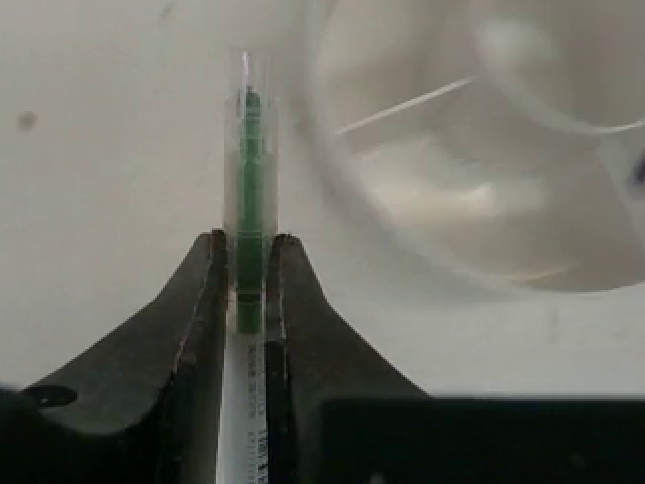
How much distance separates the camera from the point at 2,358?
0.299m

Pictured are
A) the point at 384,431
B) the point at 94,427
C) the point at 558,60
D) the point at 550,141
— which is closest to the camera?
the point at 384,431

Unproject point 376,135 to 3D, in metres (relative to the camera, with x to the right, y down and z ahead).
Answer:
(0.021, -0.041, 0.300)

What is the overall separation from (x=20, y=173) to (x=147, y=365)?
238 mm

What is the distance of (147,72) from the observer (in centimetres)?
30.1

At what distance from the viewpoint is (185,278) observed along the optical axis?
0.119 m

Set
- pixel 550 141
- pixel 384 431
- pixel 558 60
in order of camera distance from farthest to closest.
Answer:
pixel 558 60 → pixel 550 141 → pixel 384 431

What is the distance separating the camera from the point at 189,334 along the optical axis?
0.323 ft

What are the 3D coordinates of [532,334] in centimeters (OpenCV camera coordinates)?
(8.2, 3.5, 31.3)

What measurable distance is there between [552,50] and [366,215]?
9.4 cm

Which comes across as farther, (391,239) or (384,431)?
(391,239)

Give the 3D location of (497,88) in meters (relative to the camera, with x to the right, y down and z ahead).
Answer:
(0.051, -0.045, 0.225)

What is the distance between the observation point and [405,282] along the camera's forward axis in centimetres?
30.9

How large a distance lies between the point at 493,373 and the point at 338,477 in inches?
11.04

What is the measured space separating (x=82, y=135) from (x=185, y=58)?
0.051m

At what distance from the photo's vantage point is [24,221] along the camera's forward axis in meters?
0.299

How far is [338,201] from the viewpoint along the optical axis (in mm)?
307

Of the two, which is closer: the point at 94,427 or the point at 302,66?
the point at 94,427

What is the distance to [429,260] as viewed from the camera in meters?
0.309

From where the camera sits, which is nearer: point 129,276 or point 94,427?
point 94,427

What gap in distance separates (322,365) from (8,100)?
10.00 inches

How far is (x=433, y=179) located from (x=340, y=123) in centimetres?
4.2

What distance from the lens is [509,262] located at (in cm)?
30.9
